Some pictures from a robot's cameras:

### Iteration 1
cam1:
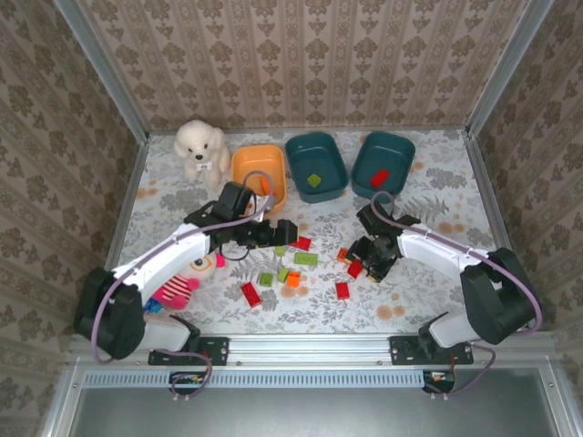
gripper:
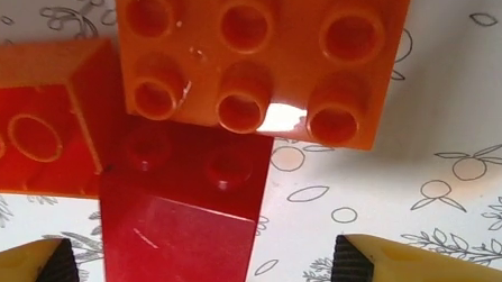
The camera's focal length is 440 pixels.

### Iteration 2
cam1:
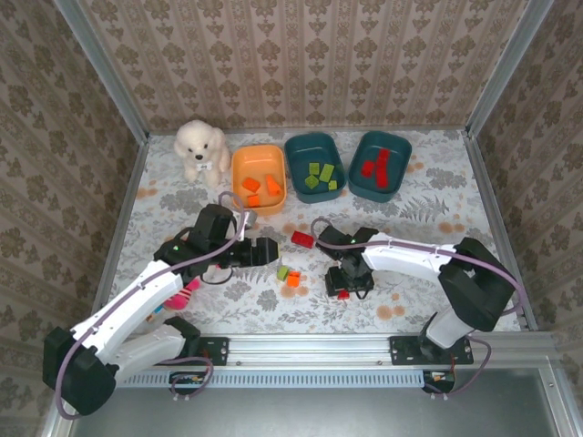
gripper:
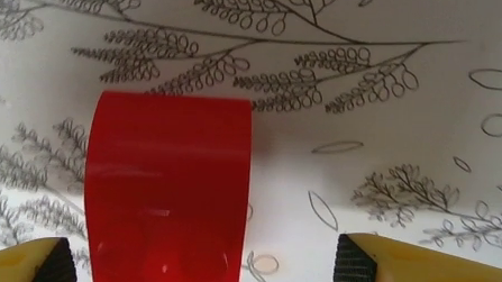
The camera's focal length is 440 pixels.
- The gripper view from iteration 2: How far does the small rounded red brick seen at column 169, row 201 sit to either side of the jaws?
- 0.007 m to the left.

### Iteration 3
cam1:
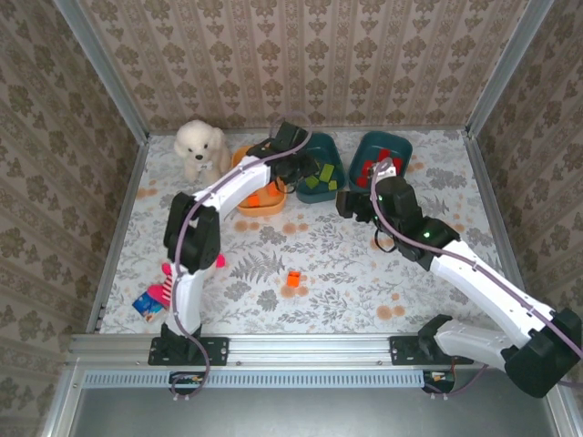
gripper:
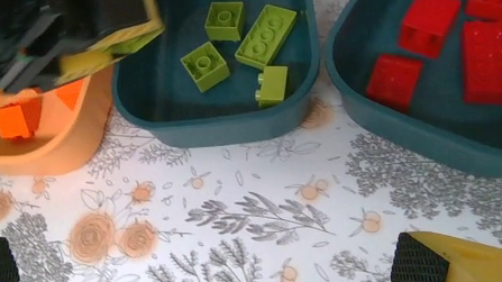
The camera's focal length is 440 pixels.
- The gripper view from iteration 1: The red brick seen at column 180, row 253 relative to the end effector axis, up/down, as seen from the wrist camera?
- 0.003 m up.
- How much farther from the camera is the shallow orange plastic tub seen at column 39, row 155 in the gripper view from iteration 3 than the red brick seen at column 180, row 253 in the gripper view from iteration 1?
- 0.247 m.
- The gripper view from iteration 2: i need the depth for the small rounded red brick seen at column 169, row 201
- 0.083 m.
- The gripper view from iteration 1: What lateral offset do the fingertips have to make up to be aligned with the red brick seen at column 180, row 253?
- 0.005 m to the left.
